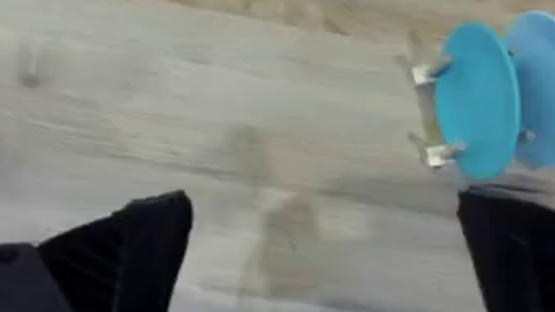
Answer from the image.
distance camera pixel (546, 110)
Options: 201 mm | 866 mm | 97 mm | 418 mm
418 mm
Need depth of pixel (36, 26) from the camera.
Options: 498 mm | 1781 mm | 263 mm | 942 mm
498 mm
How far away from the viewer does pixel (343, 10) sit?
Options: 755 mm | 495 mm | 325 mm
495 mm
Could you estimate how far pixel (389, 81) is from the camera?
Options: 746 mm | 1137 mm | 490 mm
490 mm
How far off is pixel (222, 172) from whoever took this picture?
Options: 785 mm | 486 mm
486 mm
